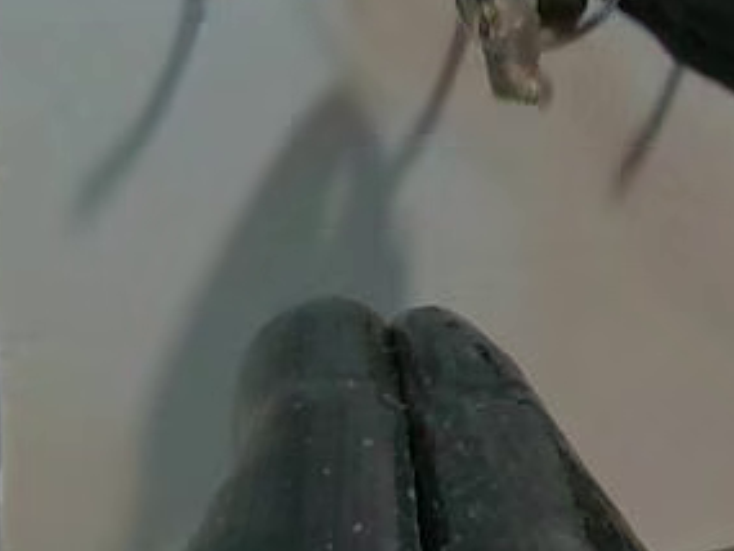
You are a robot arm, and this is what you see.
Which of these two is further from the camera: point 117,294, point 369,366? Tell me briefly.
Point 117,294, by depth.

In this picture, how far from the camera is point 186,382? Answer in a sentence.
The depth is 23.4 centimeters.

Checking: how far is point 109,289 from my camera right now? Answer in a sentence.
It's about 22.1 centimeters away.

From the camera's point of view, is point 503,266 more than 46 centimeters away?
no

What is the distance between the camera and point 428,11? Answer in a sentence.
Point 428,11 sits about 23.2 centimeters away.

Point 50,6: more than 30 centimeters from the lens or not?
no

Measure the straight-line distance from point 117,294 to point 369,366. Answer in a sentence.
My estimate is 15.1 centimeters.

